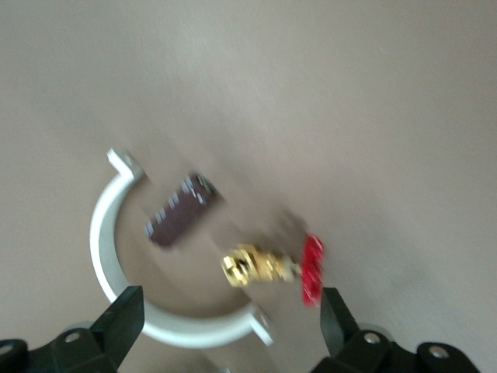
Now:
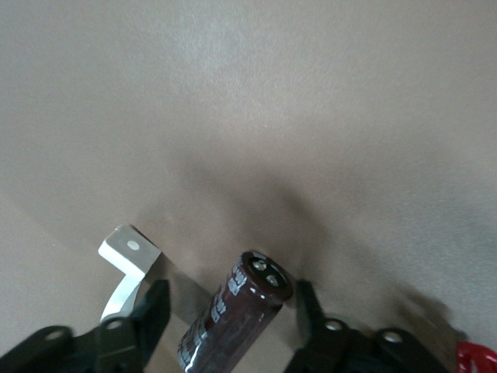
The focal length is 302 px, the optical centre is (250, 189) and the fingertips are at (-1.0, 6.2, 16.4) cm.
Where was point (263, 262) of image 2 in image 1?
[204, 181]
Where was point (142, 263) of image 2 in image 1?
[132, 169]
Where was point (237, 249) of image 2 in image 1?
[190, 170]
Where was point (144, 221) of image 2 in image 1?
[135, 148]
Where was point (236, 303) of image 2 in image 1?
[185, 198]
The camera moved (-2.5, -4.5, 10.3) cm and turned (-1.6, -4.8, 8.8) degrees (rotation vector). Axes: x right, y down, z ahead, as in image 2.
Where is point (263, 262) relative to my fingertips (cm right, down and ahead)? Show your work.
Same point in image 1: (204, 181)
Lens distortion: small
Corrected for the turn = (204, 181) rotated by (1.6, 4.8, -8.8) degrees = (228, 178)
Shift in y = 178 - 262 = -84 px
Pixels from centre = 178 - 189 = -11 px
Depth = (focal length · move down - pixels from centre · move ahead) / shift = (302 · (-4.5) - (-11) · 10.3) / (-84) = (-1359 - (-113.3)) / (-84) = -1245.7 / (-84) = 14.8 cm
Right of the camera = (x - centre x) · depth / focal length = (263 - 250) · 14.8 / 302 = 0.6 cm
Down from the camera = (y - centre y) · depth / focal length = (262 - 189) · 14.8 / 302 = 3.6 cm
Offset = (right, down, depth) - fingertips = (0.6, 3.6, 14.8) - (-1.0, 6.2, 16.4) = (1.6, -2.6, -1.6) cm
If I closed now, would that point be between the fingertips? no
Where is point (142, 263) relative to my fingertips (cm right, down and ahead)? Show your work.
Same point in image 1: (132, 169)
Lens distortion: small
Corrected for the turn = (132, 169) rotated by (1.6, 4.8, -8.8) degrees = (158, 177)
Shift in y = 177 - 263 = -86 px
Pixels from centre = 177 - 189 = -12 px
Depth = (focal length · move down - pixels from centre · move ahead) / shift = (302 · (-4.5) - (-12) · 10.3) / (-86) = (-1359 - (-123.6)) / (-86) = -1235.4 / (-86) = 14.4 cm
Right of the camera = (x - centre x) · depth / focal length = (142 - 250) · 14.4 / 302 = -5.1 cm
Down from the camera = (y - centre y) · depth / focal length = (263 - 189) · 14.4 / 302 = 3.5 cm
Offset = (right, down, depth) - fingertips = (-5.1, 3.5, 14.4) - (-1.0, 6.2, 16.4) = (-4.1, -2.7, -2.0) cm
If I closed now, would that point be between the fingertips? no
